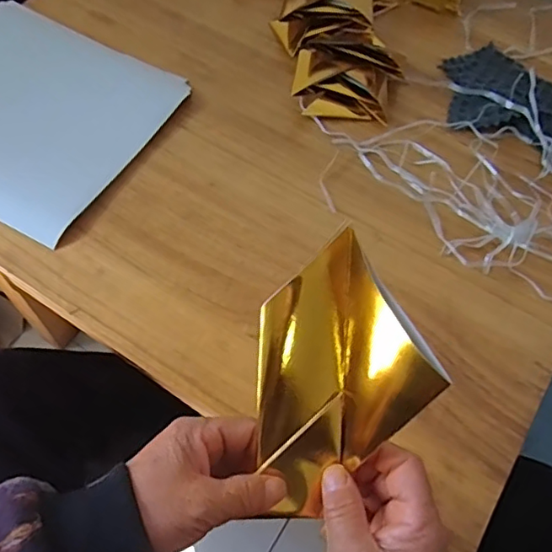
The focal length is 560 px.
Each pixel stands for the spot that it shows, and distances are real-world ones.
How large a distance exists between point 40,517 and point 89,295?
8.64 inches

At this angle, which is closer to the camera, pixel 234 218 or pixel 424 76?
pixel 234 218

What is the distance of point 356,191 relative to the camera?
1.730 ft

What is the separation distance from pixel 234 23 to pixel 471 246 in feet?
1.216

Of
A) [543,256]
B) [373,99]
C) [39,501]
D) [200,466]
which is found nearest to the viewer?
[39,501]

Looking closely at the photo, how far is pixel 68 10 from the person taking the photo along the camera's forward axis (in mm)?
636

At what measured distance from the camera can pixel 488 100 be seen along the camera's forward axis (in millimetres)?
573

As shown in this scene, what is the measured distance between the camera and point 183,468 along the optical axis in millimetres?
296

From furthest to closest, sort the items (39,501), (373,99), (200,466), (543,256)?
(373,99) → (543,256) → (200,466) → (39,501)

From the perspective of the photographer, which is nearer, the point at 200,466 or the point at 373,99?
the point at 200,466

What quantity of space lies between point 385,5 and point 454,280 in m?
0.382

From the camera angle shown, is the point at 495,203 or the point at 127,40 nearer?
the point at 495,203

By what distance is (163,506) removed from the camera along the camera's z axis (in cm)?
27.9

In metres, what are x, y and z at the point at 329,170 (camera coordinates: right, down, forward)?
(0.052, -0.101, 0.536)

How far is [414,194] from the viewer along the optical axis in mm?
527

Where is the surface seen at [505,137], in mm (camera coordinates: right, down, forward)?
(229, -138, 554)

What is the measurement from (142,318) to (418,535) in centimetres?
26.9

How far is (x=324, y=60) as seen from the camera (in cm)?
58.4

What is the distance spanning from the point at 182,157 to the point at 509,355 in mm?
345

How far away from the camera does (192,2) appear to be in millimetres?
650

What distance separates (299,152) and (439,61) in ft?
0.677

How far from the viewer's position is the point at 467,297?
47.2cm

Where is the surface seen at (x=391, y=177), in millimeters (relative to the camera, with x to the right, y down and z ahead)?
(111, -94, 534)
